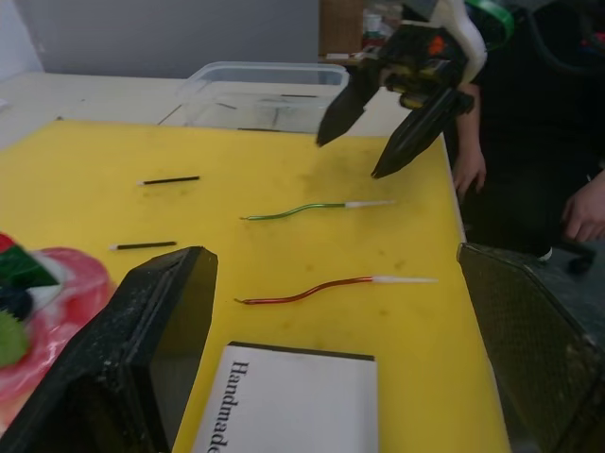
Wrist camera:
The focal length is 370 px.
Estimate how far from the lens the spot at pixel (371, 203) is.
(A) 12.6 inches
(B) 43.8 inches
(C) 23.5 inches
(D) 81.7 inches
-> (A)
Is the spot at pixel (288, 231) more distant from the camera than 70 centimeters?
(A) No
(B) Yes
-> (A)
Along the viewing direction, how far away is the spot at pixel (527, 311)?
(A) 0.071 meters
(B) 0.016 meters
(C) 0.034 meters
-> (A)
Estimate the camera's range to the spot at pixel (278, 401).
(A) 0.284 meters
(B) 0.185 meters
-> (B)
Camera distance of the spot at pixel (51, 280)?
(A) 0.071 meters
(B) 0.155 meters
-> (B)
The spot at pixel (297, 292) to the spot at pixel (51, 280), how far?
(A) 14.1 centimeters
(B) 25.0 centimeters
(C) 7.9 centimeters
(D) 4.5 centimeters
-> (A)
